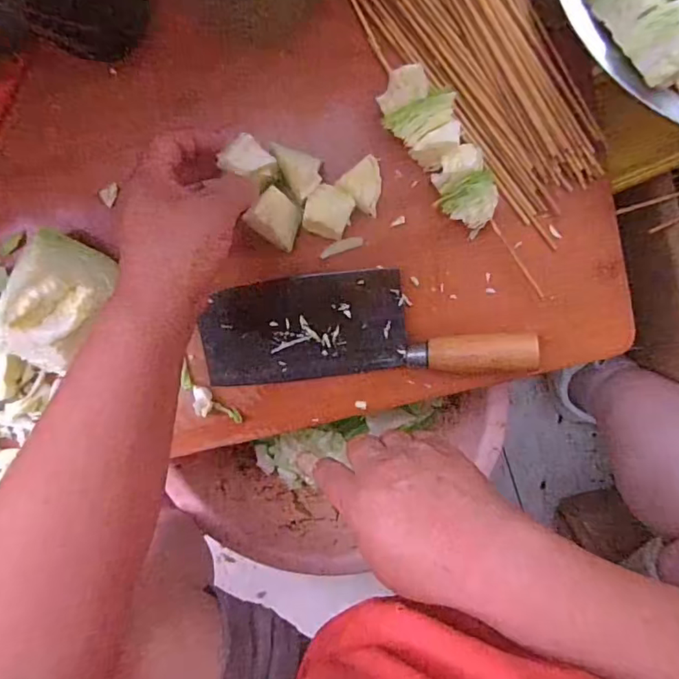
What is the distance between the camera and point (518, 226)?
39.9 cm

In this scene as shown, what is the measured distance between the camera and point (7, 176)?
1.403 ft

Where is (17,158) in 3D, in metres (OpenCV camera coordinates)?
(-0.258, -0.146, 0.423)

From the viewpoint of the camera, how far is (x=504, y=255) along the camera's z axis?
0.40 metres

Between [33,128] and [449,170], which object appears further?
[33,128]

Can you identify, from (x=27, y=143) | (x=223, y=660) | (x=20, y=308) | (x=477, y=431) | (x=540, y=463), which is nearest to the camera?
(x=223, y=660)

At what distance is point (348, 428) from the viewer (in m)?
0.65

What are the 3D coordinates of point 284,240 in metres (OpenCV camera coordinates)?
(-0.041, -0.076, 0.394)

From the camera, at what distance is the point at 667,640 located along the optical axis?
0.785 ft

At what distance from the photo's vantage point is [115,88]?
41.1 centimetres

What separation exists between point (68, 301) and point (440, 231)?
0.29 meters

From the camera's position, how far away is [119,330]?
28.8 centimetres

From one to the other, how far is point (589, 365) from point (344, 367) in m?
0.32

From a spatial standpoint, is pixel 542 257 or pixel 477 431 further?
pixel 477 431

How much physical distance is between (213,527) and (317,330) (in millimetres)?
293

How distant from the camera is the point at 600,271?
0.40m

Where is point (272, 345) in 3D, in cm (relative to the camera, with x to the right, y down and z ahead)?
(-5.4, 0.4, 42.6)

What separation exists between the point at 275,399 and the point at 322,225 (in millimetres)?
152

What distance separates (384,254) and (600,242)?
170 mm

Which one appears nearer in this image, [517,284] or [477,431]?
[517,284]

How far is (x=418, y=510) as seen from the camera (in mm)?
279

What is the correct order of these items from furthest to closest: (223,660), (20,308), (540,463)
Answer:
(540,463) → (20,308) → (223,660)

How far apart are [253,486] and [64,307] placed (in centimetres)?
33.8
